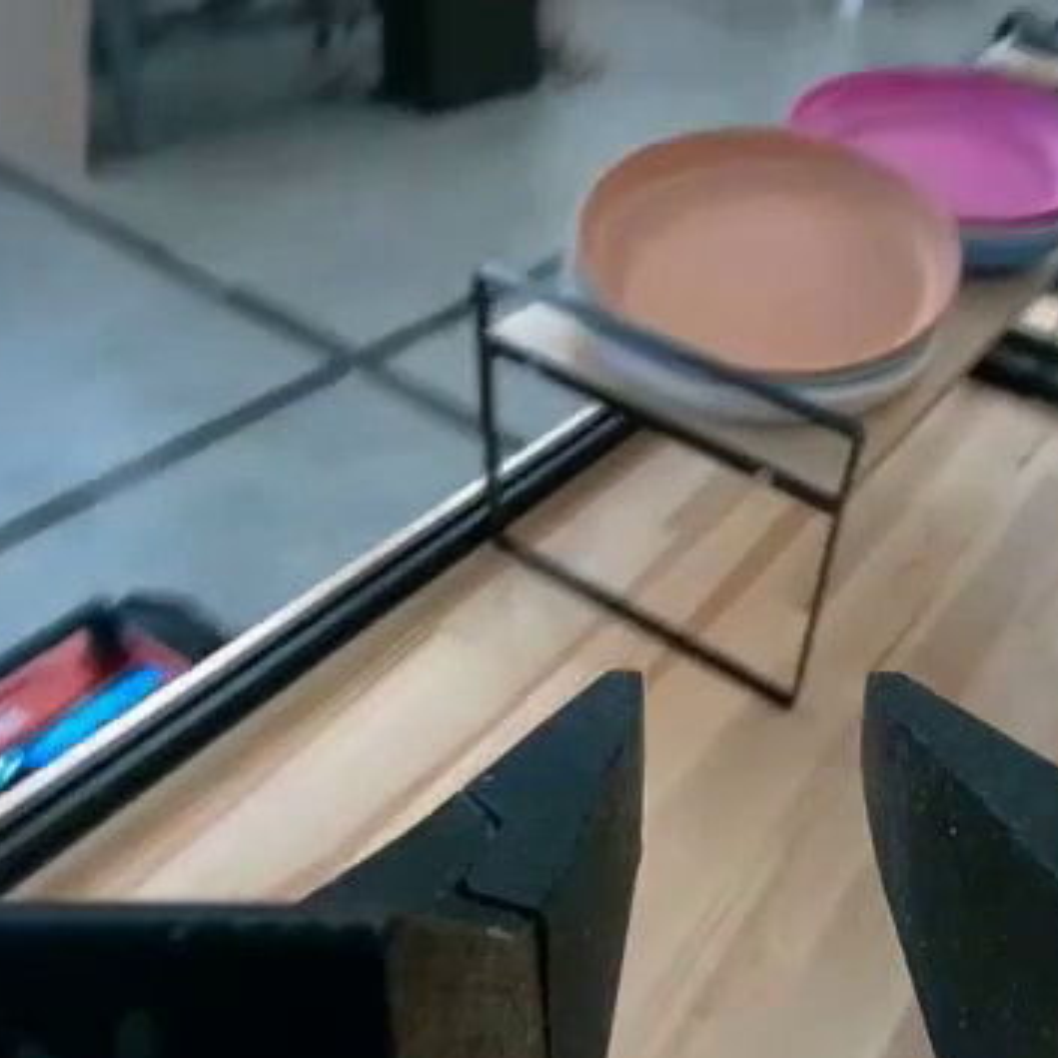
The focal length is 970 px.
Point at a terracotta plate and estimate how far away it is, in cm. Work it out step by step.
Location: (768, 250)
Opposite edges: (606, 175), (931, 322)
Apparent size = sqrt((931 - 606)^2 + (322 - 175)^2) = 357 px
True size ≈ 18.3 cm
Distance = focal length * true size / apparent size = 970 * 18.3 / 357 = 49.7 cm
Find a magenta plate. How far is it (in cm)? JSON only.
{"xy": [993, 145], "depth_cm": 61.4}
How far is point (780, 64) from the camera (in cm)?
422.1
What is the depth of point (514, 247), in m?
2.77
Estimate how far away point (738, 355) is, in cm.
44.9
